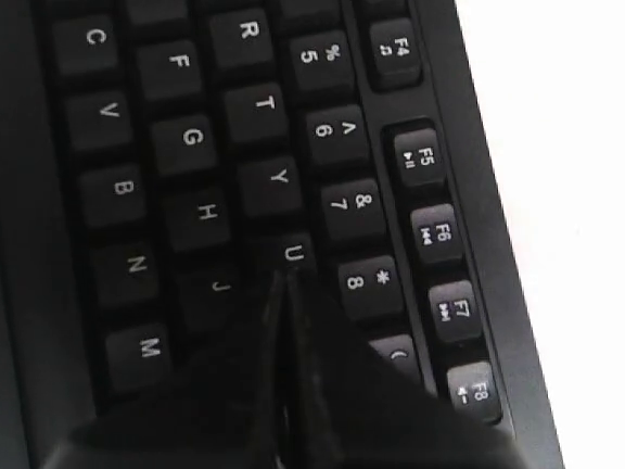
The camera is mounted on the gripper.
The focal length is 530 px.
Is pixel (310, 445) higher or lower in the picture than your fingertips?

Lower.

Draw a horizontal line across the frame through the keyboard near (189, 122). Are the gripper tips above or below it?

Below.

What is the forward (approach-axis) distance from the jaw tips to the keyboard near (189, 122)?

Around 2.9 cm.

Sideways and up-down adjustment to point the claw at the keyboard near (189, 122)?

Left 2.3 cm, then up 4.2 cm.

